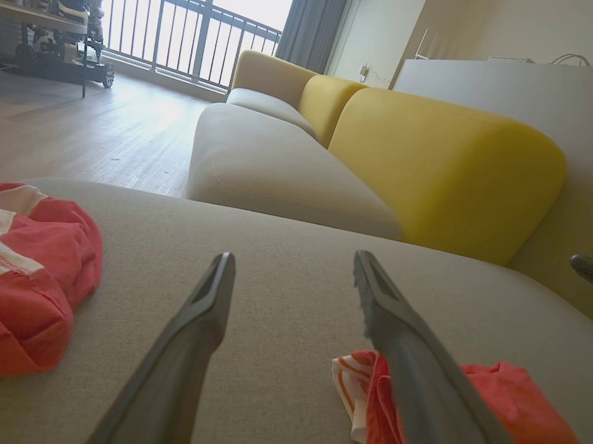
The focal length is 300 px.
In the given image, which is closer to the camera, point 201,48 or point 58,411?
point 58,411

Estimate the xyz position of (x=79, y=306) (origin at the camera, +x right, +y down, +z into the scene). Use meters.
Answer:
(-0.174, 0.068, 0.233)

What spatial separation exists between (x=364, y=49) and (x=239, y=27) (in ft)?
5.85

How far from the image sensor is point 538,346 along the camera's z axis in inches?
15.81

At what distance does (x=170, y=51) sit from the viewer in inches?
137.03

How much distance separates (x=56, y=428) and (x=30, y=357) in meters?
0.05

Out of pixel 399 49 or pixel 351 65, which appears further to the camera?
pixel 351 65

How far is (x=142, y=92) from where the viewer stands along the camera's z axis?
2820mm

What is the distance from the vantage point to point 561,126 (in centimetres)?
85.1

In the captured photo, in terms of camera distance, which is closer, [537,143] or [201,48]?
[537,143]

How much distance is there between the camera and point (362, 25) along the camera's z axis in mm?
2661

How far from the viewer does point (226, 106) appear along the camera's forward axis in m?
1.45

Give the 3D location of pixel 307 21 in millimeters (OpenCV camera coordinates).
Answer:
(118, -2209, 3368)

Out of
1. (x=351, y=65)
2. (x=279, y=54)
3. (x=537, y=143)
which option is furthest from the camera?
(x=279, y=54)

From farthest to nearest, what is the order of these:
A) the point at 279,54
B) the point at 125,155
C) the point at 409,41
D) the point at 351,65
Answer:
1. the point at 279,54
2. the point at 351,65
3. the point at 409,41
4. the point at 125,155

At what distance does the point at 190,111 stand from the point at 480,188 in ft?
8.51

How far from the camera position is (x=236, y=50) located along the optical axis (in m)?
3.58

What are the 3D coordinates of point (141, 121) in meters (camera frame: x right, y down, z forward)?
(-1.050, -0.686, 2.045)

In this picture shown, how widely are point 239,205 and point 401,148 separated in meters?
0.64

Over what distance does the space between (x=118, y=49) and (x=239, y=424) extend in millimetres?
4294

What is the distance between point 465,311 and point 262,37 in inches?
154.41

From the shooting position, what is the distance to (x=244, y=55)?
2725mm

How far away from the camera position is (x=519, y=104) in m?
1.01
